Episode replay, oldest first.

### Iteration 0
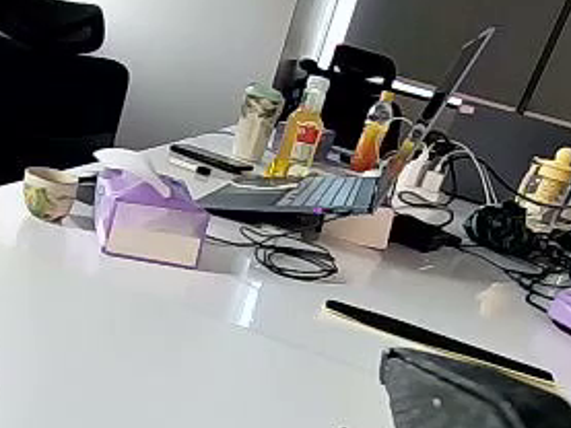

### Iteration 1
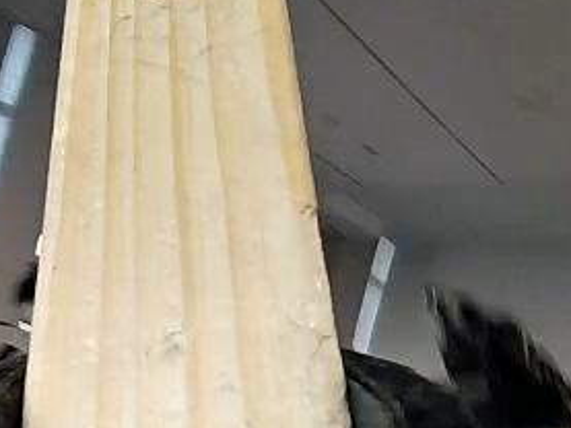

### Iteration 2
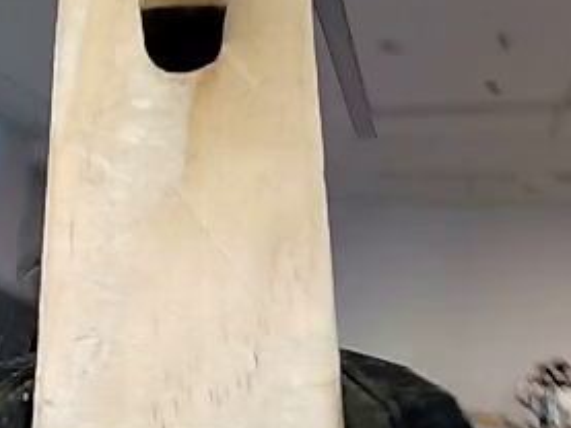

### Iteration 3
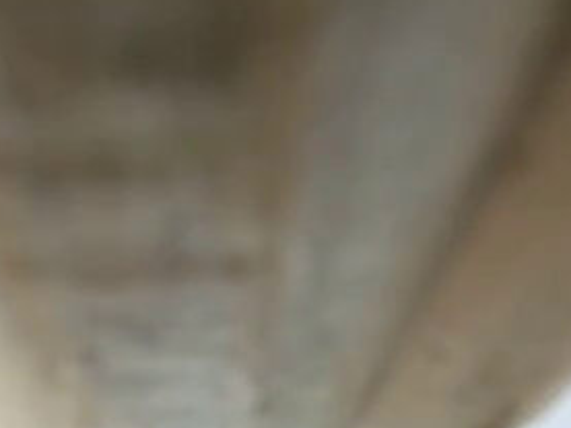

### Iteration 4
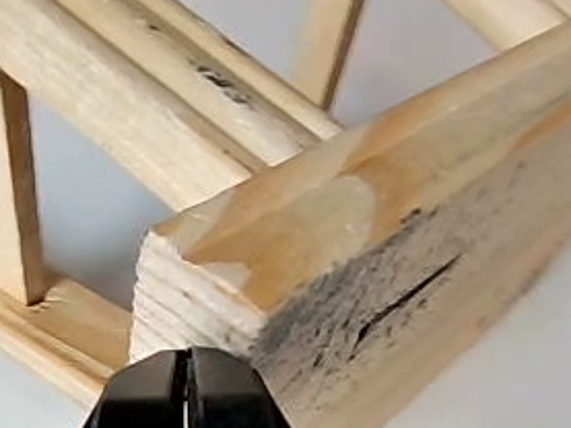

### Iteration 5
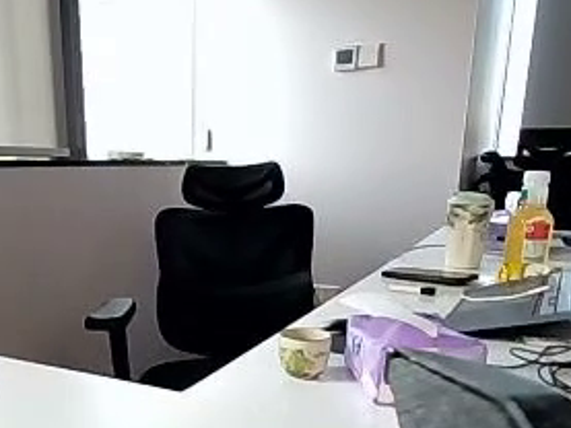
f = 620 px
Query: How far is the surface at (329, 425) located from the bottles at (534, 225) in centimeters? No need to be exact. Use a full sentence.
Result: The vector from the surface at (329, 425) to the bottles at (534, 225) has a length of 70 cm.
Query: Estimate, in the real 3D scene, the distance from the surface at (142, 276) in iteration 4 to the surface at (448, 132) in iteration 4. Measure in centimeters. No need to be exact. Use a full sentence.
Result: A string stretched from the surface at (142, 276) in iteration 4 to the surface at (448, 132) in iteration 4 would measure 7 cm.
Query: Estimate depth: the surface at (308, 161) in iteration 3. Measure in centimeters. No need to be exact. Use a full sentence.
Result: The camera sees the surface at (308, 161) in iteration 3 at a depth of 4 cm.
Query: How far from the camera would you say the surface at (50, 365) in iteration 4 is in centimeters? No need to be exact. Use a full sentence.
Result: The estimated depth of the surface at (50, 365) in iteration 4 from the camera is 20 cm.
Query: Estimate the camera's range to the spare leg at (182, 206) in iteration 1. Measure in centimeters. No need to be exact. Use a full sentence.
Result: The spare leg at (182, 206) in iteration 1 lies at roughly 9 cm from the camera.
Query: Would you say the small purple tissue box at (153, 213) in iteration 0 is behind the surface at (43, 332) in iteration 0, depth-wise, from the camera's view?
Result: Yes.
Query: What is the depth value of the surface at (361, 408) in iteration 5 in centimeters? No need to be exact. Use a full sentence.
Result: From the look of it, the surface at (361, 408) in iteration 5 is 56 cm from the camera.
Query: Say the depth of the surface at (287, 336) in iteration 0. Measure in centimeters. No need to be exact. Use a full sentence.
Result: The camera is separated from the surface at (287, 336) in iteration 0 by 52 cm.
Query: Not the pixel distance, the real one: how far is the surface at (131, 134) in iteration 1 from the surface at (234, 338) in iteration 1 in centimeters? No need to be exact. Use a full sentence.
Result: The 3D distance between the surface at (131, 134) in iteration 1 and the surface at (234, 338) in iteration 1 comes to 4 cm.
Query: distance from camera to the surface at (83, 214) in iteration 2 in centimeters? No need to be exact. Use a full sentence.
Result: Seen from the camera, the surface at (83, 214) in iteration 2 lies at a depth of 8 cm.
